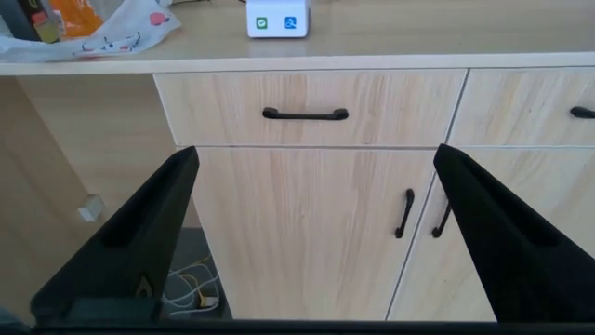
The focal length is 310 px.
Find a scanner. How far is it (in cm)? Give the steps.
Pixel: (275, 19)
Edge pixels: (246, 19), (310, 19)
Size in pixels = 310 - 246 = 64 px
Physical size ≈ 9.7 cm
Depth = focal length × physical size / size in pixels = 310 × 9.7 / 64 = 47.0 cm
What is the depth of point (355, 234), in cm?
67.3
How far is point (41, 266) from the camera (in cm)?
115.3
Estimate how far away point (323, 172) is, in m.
0.555
